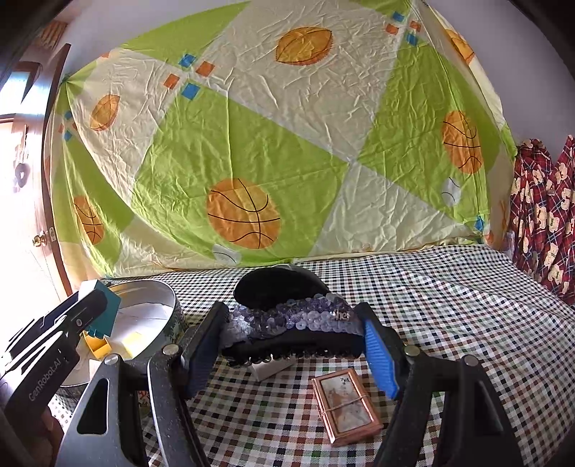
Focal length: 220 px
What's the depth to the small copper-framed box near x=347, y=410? 13.7 cm
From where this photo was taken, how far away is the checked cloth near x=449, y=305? 25.5 cm
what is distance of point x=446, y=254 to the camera 38.6 cm
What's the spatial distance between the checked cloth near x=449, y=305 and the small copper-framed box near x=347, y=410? 22.8 cm
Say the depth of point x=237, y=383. 19.6 cm
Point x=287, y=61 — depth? 35.0 cm
